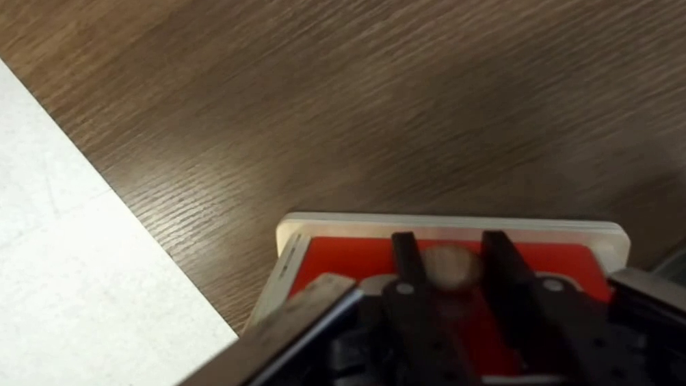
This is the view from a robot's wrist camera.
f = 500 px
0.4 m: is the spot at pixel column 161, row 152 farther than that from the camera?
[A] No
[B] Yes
[A]
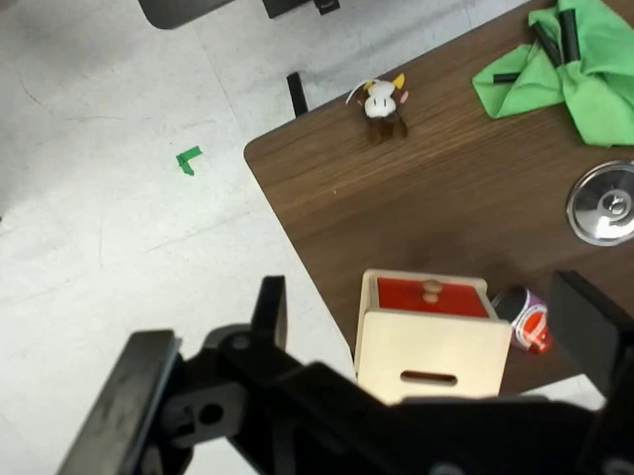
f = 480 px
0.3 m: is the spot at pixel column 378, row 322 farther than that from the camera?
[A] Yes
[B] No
[A]
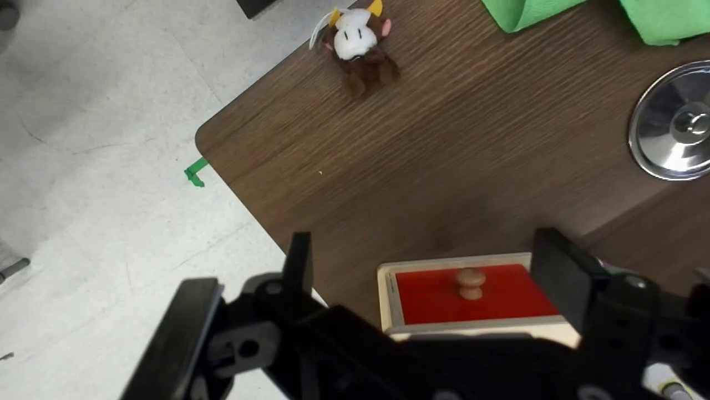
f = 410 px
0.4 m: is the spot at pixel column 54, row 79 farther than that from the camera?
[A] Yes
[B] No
[A]
